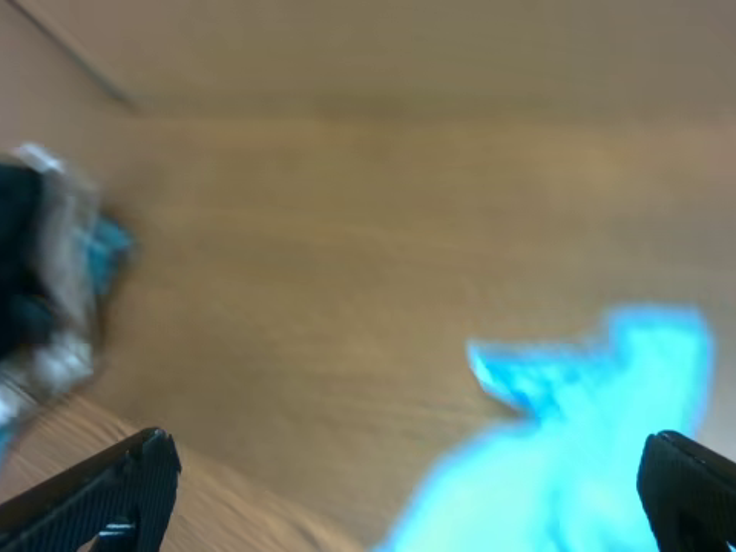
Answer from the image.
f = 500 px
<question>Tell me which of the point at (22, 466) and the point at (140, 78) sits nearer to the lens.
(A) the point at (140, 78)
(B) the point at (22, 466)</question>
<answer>B</answer>
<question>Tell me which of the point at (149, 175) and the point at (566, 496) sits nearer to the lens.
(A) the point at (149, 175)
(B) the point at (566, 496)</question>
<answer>B</answer>
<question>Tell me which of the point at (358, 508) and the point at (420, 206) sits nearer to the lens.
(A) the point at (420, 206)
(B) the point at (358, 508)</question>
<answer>B</answer>
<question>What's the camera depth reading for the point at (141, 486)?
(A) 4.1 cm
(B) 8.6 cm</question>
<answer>B</answer>
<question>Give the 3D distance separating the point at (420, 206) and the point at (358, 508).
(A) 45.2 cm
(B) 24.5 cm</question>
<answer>B</answer>
